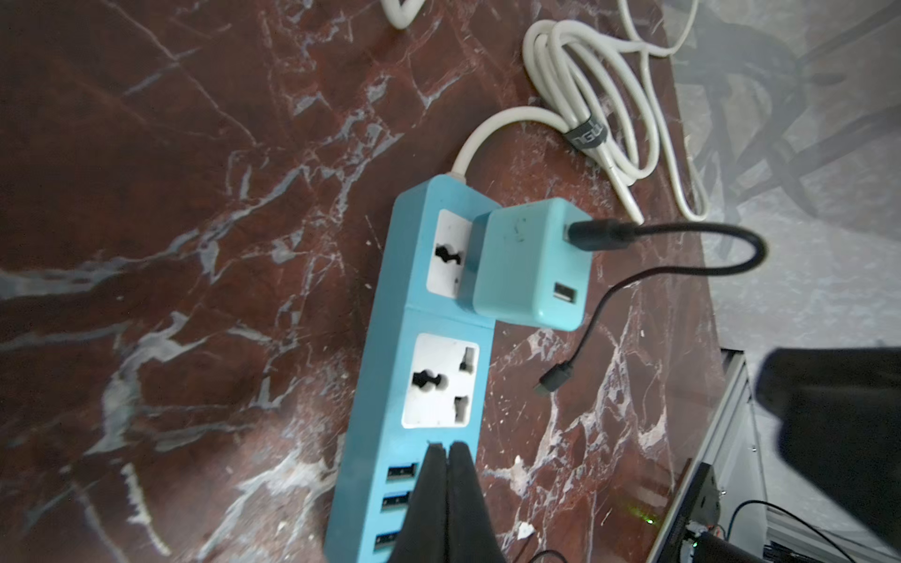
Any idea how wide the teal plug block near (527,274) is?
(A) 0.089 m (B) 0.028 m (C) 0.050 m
(C) 0.050 m
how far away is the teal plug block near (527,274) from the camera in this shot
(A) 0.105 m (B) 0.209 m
(A) 0.105 m
